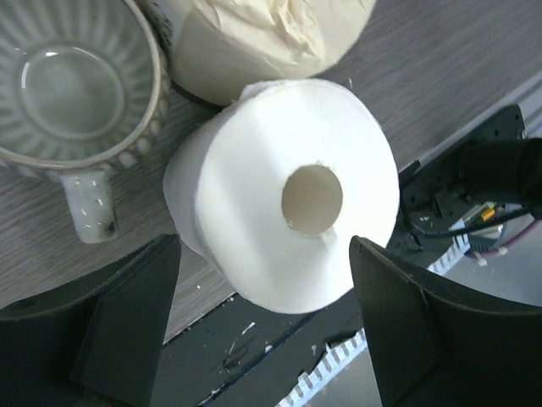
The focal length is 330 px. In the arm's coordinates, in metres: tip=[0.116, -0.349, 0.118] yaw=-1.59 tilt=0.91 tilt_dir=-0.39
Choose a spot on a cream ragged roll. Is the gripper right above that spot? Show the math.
Cream ragged roll: pixel (226, 46)
Where the gripper would land: (263, 245)
Gap right in the picture ≈ -0.021 m
Gap up in the picture ≈ 0.082 m
Picture right, in the arm's axes = (cos(yaw), sin(yaw)) = (cos(-1.59), sin(-1.59)) = (-0.019, -1.000)
Picture up, in the arm's axes = (-sin(yaw), cos(yaw)) = (1.000, -0.019)
Move = gap right · picture right + gap up · picture up = -0.021 · (-0.019, -1.000) + 0.082 · (1.000, -0.019) = (0.082, 0.019) m
New position = tip + move = (0.116, -0.349) + (0.082, 0.019) = (0.198, -0.330) m
Length of the move = √(0.082² + 0.019²) = 0.084 m
Lined up (within 0.02 m)? 0.084 ≥ 0.02, so no
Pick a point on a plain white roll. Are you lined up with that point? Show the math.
Plain white roll: pixel (272, 186)
Where the gripper would land: (263, 245)
Gap right in the picture ≈ 0.003 m
Gap up in the picture ≈ 0.026 m
Picture right, in the arm's axes = (cos(yaw), sin(yaw)) = (cos(-1.59), sin(-1.59)) = (-0.019, -1.000)
Picture up, in the arm's axes = (-sin(yaw), cos(yaw)) = (1.000, -0.019)
Move = gap right · picture right + gap up · picture up = 0.003 · (-0.019, -1.000) + 0.026 · (1.000, -0.019) = (0.026, -0.003) m
New position = tip + move = (0.116, -0.349) + (0.026, -0.003) = (0.142, -0.352) m
Length of the move = √(0.026² + (-0.003)²) = 0.026 m
Lined up (within 0.02 m)? 0.026 ≥ 0.02, so no
